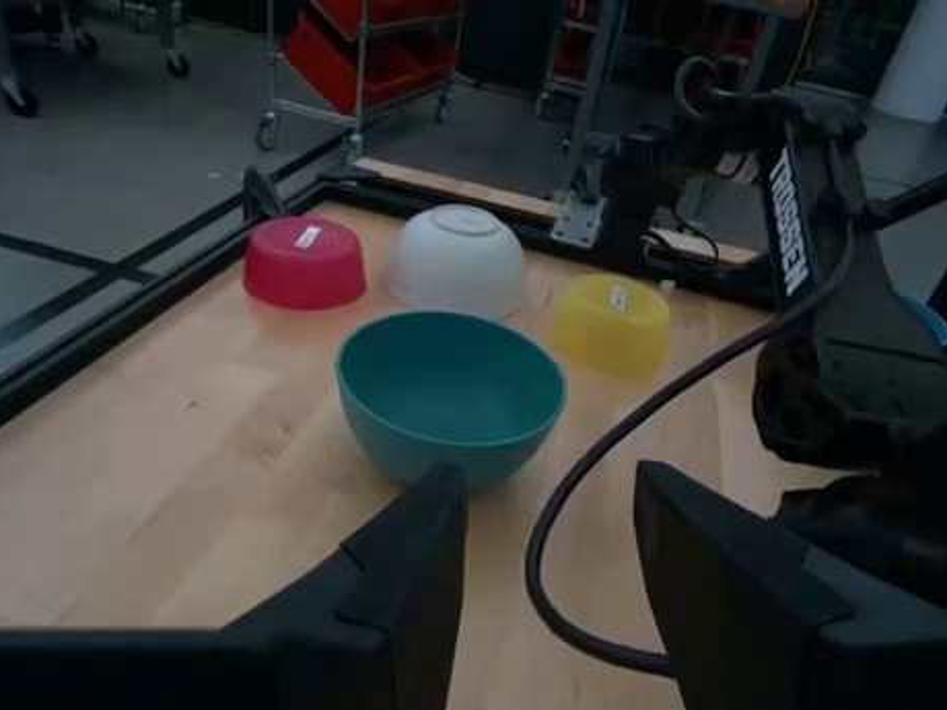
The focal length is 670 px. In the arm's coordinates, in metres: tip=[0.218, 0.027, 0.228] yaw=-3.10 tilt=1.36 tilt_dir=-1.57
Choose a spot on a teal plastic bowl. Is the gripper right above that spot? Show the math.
Teal plastic bowl: at (449, 392)
Spot straight below the gripper: below the image
Gap right in the image: about -0.006 m
Gap up in the image: about 0.335 m
Image right, in the arm's axes = (cos(yaw), sin(yaw)) = (cos(-3.10), sin(-3.10)) = (-0.999, -0.042)
Image up, in the arm's axes = (-sin(yaw), cos(yaw)) = (0.042, -0.999)
Move = gap right * image right + gap up * image up = -0.006 * (-0.999, -0.042) + 0.335 * (0.042, -0.999) = (0.020, -0.334) m
Target = tip + move = (0.218, 0.027) + (0.020, -0.334) = (0.238, -0.307) m
Length of the move = sqrt(0.020^2 + (-0.334)^2) = 0.335 m
Lined up (within 0.02 m)? 0.335 >= 0.02, so no
